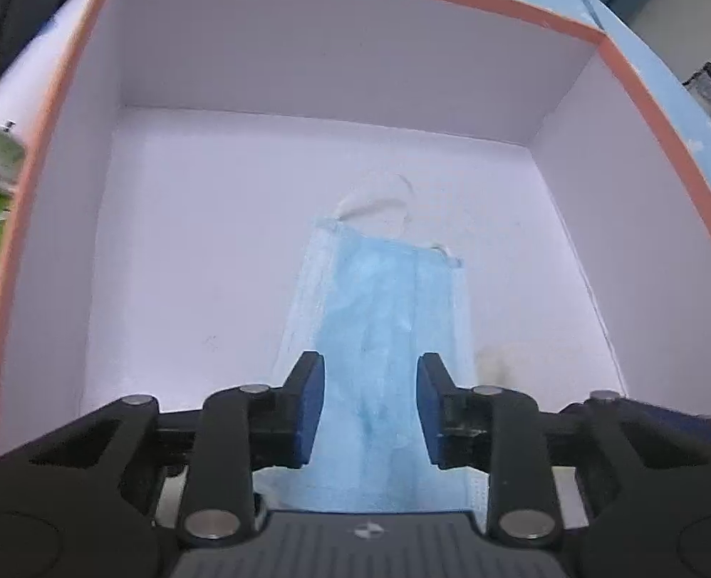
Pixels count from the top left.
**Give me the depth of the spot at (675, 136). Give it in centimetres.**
I'd say 25.9 cm.

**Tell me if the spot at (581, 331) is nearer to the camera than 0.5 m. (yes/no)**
Yes.

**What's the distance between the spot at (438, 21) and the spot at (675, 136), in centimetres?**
roughly 15.4 cm

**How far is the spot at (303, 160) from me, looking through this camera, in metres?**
0.319 m.

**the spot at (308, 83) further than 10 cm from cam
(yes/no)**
Yes.

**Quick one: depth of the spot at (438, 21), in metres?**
Maybe 0.276 m.

